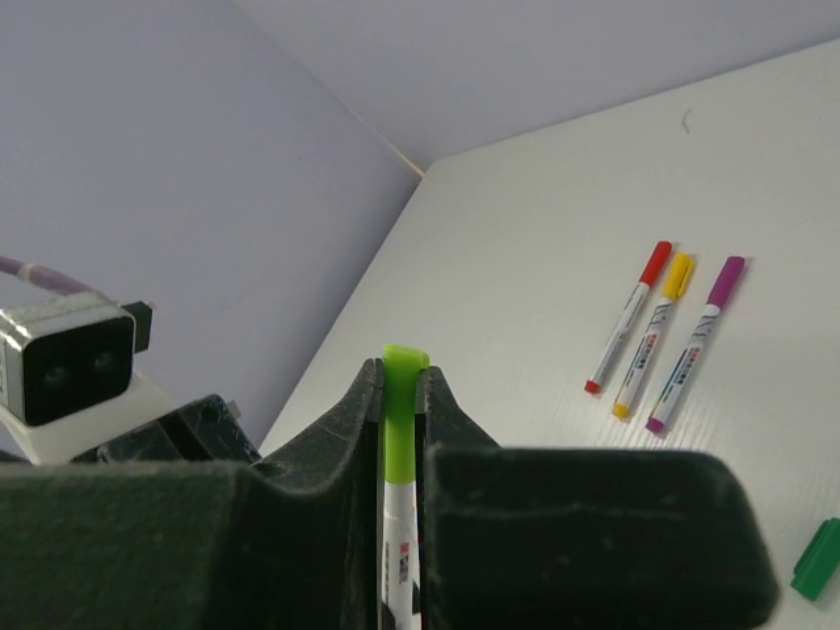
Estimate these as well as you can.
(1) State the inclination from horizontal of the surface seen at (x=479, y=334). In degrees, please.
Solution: 0°
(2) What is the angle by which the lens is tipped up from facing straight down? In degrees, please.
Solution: 60°
